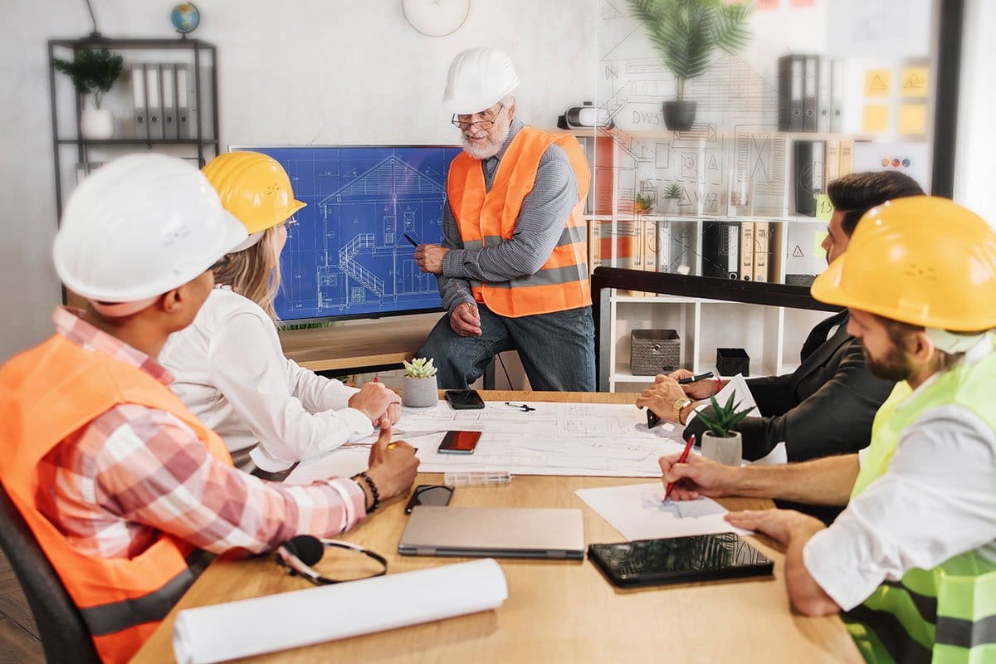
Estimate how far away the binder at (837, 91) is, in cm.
298.8
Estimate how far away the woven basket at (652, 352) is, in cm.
415.6
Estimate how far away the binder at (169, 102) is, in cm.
433.2
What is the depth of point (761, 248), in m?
3.104
